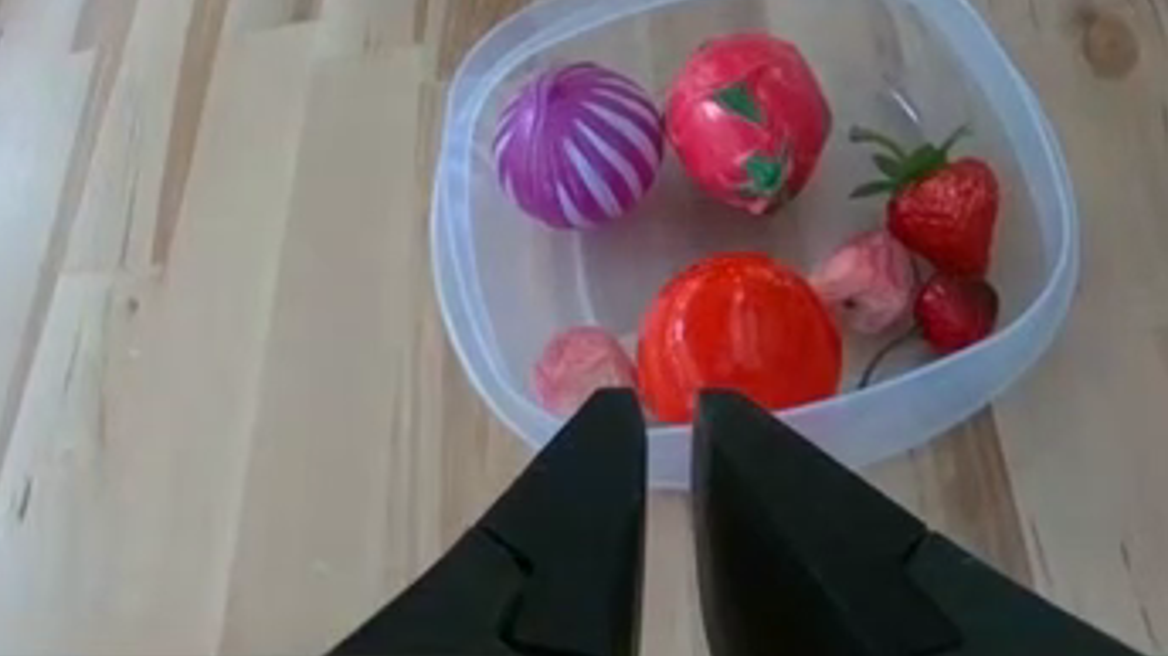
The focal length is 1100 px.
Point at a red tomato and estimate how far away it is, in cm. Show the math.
Location: (738, 331)
Edges: (641, 344), (833, 323)
Apparent size = √((833 - 641)² + (344 - 323)²) = 193 px
Physical size ≈ 5.1 cm
Distance = focal length × physical size / apparent size = 1100 × 5.1 / 193 = 29.1 cm
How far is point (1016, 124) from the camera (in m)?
0.357
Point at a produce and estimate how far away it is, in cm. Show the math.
Location: (582, 120)
Edges: (521, 205), (641, 85)
Apparent size = √((641 - 521)² + (205 - 85)²) = 170 px
Physical size ≈ 5.1 cm
Distance = focal length × physical size / apparent size = 1100 × 5.1 / 170 = 33.0 cm
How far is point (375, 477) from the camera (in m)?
0.332
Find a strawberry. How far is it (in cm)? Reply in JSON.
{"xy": [942, 192], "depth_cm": 31.7}
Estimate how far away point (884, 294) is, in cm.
30.5
